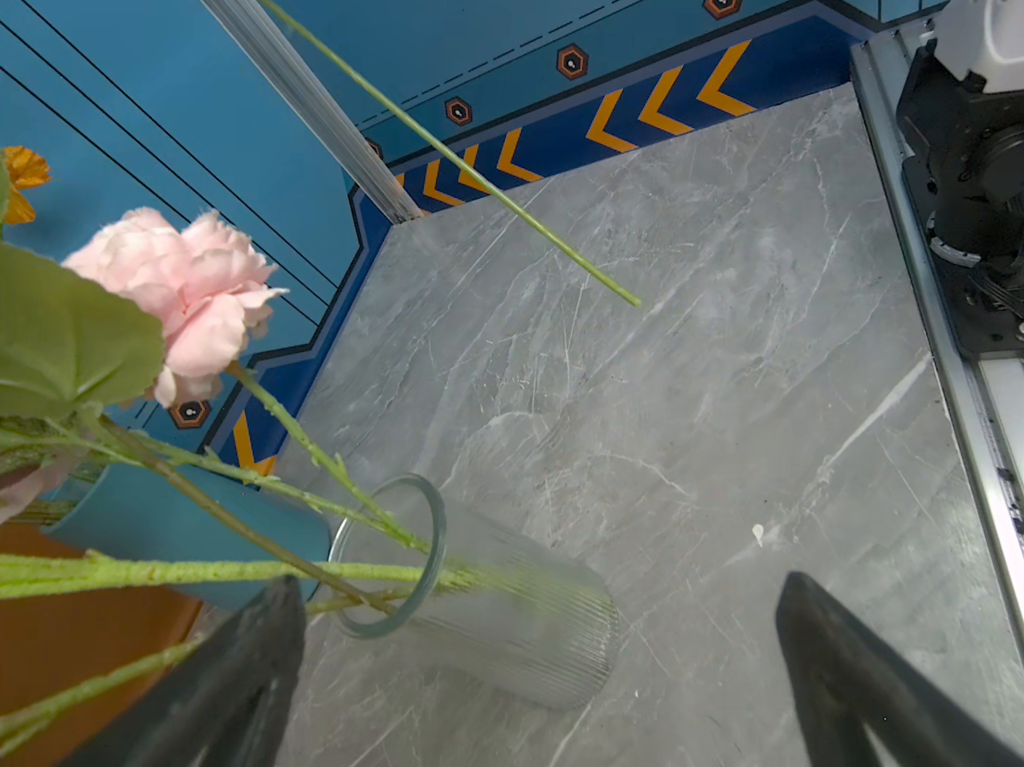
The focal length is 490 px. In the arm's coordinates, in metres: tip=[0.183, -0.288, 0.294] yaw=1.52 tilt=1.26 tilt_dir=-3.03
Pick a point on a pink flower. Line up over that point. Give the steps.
Pink flower: pixel (194, 276)
Spot straight below the gripper: (763, 741)
Gap right in the image ≈ -0.111 m
Gap up in the image ≈ 0.103 m
Image right, in the arm's axes = (cos(yaw), sin(yaw)) = (cos(1.52), sin(1.52)) = (0.051, 0.999)
Image up, in the arm's axes = (-sin(yaw), cos(yaw)) = (-0.999, 0.051)
Move = gap right · image right + gap up · image up = -0.111 · (0.051, 0.999) + 0.103 · (-0.999, 0.051) = (-0.109, -0.106) m
Target = tip + move = (0.183, -0.288) + (-0.109, -0.106) = (0.074, -0.394) m
Distance to move = √((-0.109)² + (-0.106)²) = 0.152 m
Lined up to begin with (within 0.02 m)? 0.152 ≥ 0.02, so no
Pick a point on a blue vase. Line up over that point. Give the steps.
Blue vase: pixel (132, 521)
Spot straight below the gripper: (763, 741)
Gap right in the image ≈ -0.396 m
Gap up in the image ≈ 0.131 m
Image right, in the arm's axes = (cos(yaw), sin(yaw)) = (cos(1.52), sin(1.52)) = (0.051, 0.999)
Image up, in the arm's axes = (-sin(yaw), cos(yaw)) = (-0.999, 0.051)
Move = gap right · image right + gap up · image up = -0.396 · (0.051, 0.999) + 0.131 · (-0.999, 0.051) = (-0.151, -0.389) m
Target = tip + move = (0.183, -0.288) + (-0.151, -0.389) = (0.032, -0.677) m
Distance to move = √((-0.151)² + (-0.389)²) = 0.417 m
Lined up to begin with (within 0.02 m)? 0.417 ≥ 0.02, so no
